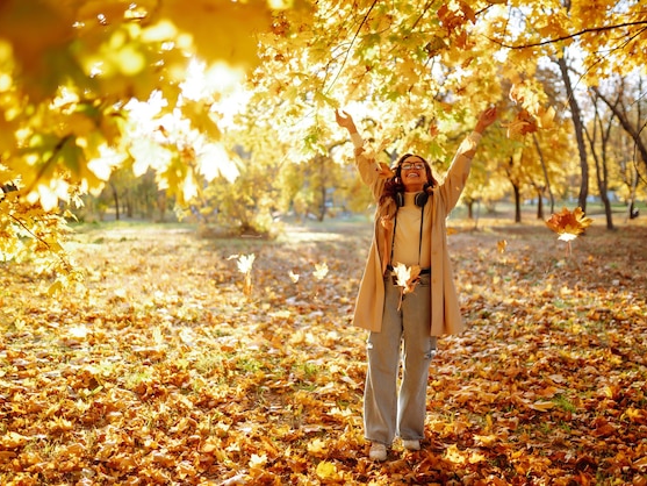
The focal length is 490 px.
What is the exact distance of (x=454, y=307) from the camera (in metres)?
3.37

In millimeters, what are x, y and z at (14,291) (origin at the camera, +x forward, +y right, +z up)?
(7864, -4877, -762)

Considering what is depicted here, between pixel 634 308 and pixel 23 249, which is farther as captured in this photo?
pixel 634 308

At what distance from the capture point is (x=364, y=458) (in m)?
3.47

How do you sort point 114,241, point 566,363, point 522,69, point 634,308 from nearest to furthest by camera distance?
point 522,69 → point 566,363 → point 634,308 → point 114,241

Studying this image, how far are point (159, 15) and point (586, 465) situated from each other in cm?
364

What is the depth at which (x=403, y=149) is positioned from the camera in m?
4.86

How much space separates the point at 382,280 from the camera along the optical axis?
3427mm

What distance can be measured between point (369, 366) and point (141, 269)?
9.03 m

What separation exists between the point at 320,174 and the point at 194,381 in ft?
86.0

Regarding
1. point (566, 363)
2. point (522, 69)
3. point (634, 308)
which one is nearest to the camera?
point (522, 69)

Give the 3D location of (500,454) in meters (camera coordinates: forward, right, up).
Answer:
(3.48, 1.27, -1.52)

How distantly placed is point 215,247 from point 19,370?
11.8 metres

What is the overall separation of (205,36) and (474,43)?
130 inches

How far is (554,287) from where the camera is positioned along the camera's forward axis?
884 centimetres

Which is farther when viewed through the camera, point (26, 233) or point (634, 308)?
point (634, 308)

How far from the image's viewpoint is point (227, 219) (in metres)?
20.5

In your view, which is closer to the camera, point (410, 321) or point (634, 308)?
point (410, 321)

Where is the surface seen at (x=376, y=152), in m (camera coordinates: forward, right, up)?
(4.60, 0.51, 0.85)

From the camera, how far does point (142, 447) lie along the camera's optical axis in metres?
3.59

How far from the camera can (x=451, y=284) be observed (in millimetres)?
3398

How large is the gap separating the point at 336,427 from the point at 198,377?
1652 millimetres

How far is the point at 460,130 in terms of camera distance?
19.3 meters
